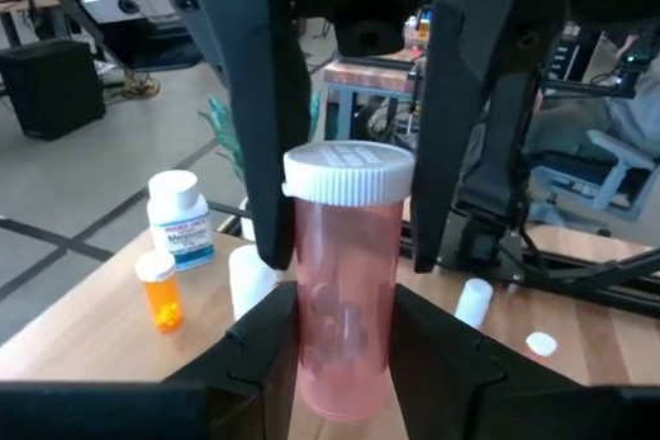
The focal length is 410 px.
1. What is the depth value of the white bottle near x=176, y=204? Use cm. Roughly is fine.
The white bottle near x=176, y=204 sits 34 cm from the camera.
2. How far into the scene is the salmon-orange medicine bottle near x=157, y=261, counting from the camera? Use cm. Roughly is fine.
Along the camera's viewing axis, the salmon-orange medicine bottle near x=157, y=261 is 30 cm out.
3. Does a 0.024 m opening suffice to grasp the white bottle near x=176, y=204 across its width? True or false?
false
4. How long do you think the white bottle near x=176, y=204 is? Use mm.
At its longest, the white bottle near x=176, y=204 measures roughly 88 mm.
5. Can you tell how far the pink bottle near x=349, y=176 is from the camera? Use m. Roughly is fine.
The pink bottle near x=349, y=176 sits 0.08 m from the camera.
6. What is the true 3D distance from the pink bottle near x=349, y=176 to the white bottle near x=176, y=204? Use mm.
The straight-line distance between the pink bottle near x=349, y=176 and the white bottle near x=176, y=204 is 293 mm.
